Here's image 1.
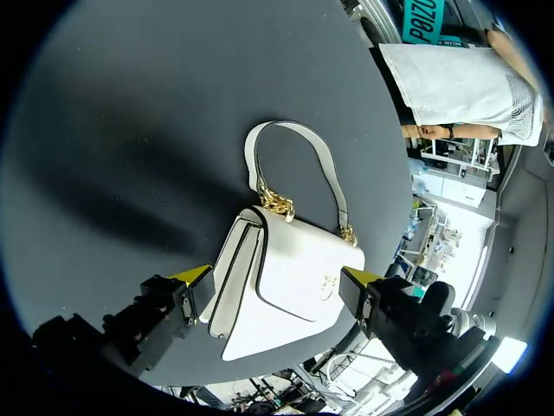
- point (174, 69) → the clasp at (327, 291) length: 25cm
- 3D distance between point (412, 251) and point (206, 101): 520cm
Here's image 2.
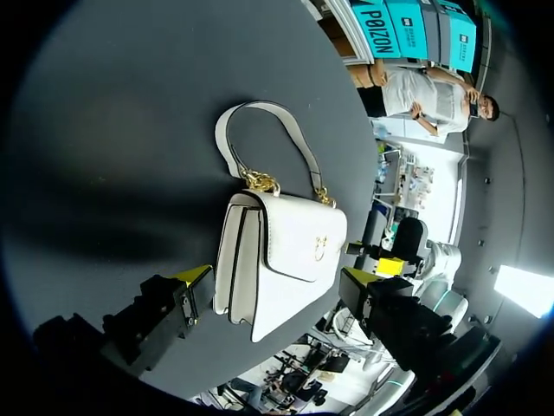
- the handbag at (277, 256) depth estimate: 14cm
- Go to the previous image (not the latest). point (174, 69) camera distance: 9cm
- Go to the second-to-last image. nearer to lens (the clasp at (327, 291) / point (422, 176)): the clasp at (327, 291)
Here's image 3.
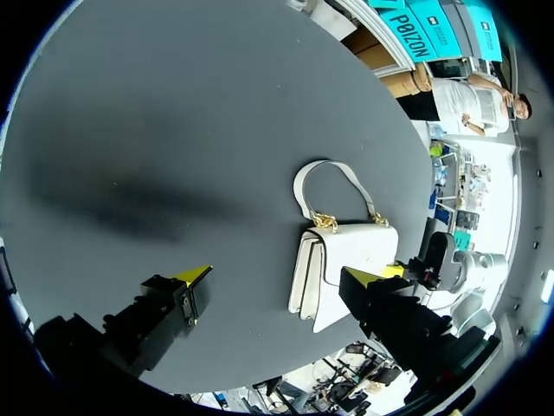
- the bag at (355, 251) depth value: 22cm
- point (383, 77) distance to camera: 70cm
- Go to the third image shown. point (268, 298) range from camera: 22cm
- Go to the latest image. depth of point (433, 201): 308cm
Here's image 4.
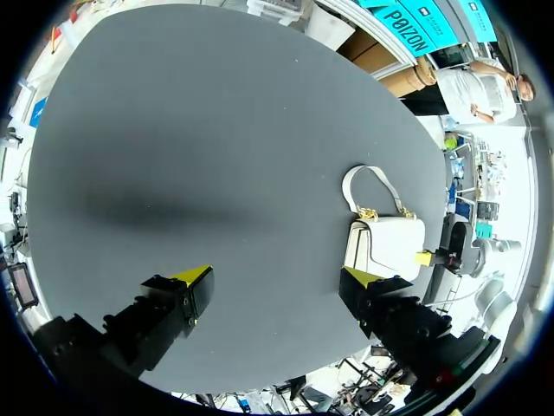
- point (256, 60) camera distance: 20cm
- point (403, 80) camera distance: 64cm
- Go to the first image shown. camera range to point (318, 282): 16cm
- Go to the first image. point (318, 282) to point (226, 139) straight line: 15cm
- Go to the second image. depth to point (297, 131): 20cm
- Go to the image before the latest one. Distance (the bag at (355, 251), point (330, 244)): 5cm
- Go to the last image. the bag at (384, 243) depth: 25cm
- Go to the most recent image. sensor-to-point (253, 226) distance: 21cm
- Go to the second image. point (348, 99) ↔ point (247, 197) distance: 36cm
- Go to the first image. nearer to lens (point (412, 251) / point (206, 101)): point (206, 101)
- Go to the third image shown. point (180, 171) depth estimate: 15cm
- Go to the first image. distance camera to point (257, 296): 12cm
